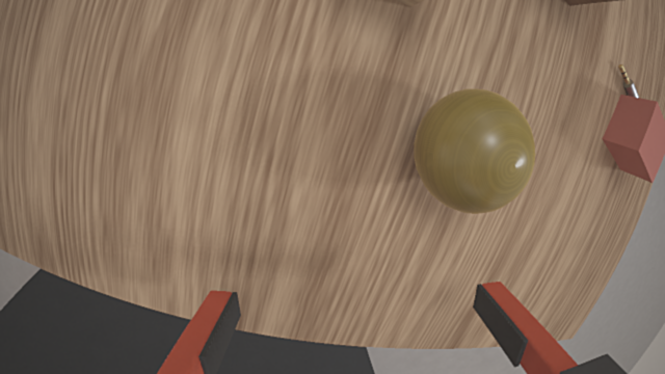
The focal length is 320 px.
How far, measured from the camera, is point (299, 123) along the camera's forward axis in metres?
0.11

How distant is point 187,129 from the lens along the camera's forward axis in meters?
0.11

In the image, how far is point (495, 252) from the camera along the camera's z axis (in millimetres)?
146

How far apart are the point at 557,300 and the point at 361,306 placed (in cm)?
14.7

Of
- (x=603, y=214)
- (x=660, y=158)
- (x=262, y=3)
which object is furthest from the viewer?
(x=603, y=214)

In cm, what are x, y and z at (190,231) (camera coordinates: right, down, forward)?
(-5.7, 1.8, 11.8)

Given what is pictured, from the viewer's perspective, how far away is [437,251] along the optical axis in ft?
0.46

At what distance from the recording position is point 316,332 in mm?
145

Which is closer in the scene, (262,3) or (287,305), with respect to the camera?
(262,3)

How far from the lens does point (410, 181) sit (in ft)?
0.41

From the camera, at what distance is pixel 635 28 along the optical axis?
0.382ft

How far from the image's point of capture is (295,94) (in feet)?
0.35

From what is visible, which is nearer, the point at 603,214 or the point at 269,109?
the point at 269,109

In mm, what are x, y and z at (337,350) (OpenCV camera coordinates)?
(9, 325, 576)

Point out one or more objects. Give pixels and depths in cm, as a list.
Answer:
- block (637, 136): 11.3 cm
- plug (628, 83): 12.2 cm
- ball (474, 151): 8.2 cm

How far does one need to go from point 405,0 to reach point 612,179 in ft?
0.56

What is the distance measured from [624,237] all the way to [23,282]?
159.0 cm

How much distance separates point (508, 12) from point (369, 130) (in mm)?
82
